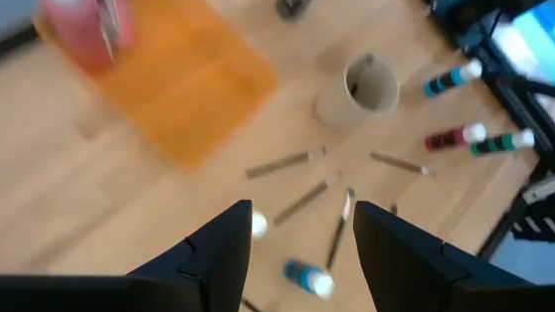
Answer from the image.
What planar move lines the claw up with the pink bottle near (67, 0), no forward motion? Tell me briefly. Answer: 20.7 cm to the left and 9.3 cm up.
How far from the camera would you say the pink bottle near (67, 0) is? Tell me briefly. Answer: Around 30.4 cm.
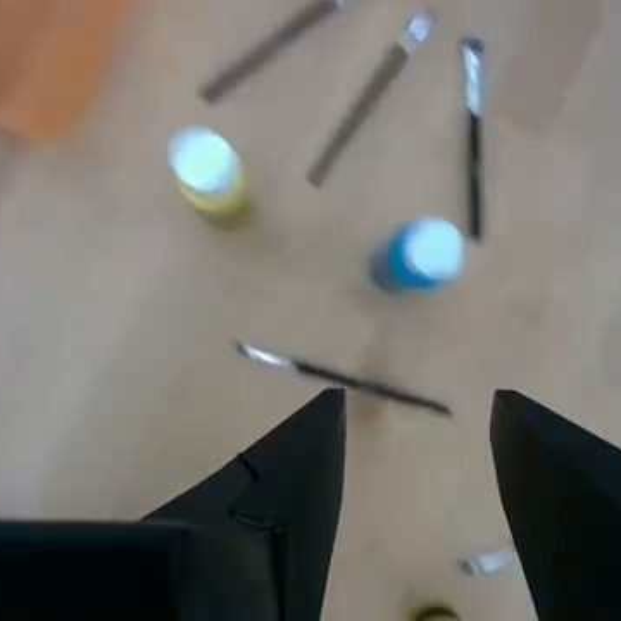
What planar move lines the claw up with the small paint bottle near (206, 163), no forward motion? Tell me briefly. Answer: 8.2 cm to the left and 3.5 cm up.
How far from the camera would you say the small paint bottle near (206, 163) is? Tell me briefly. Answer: Around 24.7 cm.
